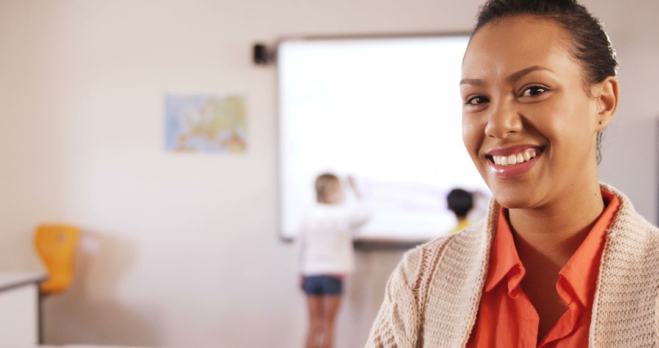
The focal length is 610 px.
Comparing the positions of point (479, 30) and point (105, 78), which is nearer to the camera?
point (479, 30)

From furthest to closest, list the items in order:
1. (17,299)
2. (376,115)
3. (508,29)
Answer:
(376,115), (17,299), (508,29)

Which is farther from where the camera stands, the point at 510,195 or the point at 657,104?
the point at 657,104

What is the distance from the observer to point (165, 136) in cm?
423

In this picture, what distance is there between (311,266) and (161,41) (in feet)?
6.13

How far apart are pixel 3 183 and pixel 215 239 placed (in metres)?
1.63

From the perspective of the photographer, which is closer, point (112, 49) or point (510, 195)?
point (510, 195)

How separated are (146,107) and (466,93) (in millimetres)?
3712

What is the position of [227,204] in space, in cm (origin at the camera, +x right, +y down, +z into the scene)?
(-70, 21, 420)

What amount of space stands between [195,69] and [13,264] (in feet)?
6.41

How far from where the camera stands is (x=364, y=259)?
4059mm

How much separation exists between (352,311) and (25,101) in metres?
2.76

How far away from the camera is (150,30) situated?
13.8ft

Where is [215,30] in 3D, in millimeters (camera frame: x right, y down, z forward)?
(-777, -971, 4148)

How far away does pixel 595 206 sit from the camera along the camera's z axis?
875 millimetres

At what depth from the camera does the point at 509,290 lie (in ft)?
2.91

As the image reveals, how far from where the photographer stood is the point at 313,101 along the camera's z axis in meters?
4.05

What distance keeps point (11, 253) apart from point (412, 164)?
2.94 meters

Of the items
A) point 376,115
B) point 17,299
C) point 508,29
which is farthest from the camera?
point 376,115

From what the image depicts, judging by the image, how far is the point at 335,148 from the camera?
13.3 ft

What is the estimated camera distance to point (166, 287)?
168 inches

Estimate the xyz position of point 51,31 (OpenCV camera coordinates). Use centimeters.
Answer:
(-197, -101, 433)

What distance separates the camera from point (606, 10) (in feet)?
12.5
